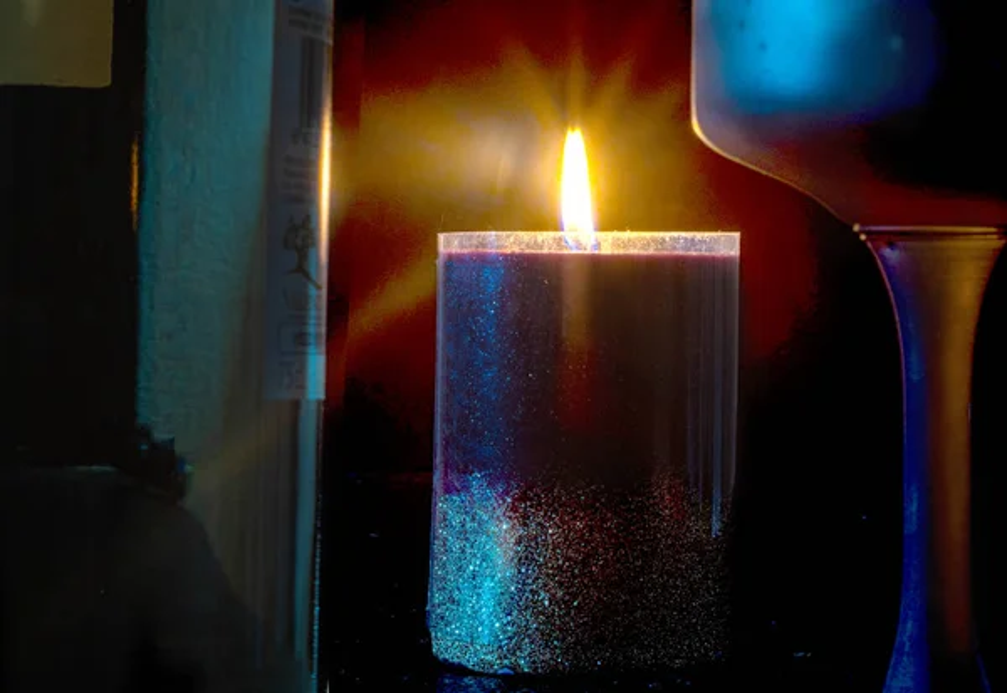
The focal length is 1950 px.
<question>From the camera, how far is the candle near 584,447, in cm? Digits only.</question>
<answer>44.3</answer>
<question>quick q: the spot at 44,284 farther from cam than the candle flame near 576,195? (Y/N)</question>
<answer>N</answer>
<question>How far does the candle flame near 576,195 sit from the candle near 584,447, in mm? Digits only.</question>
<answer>64</answer>
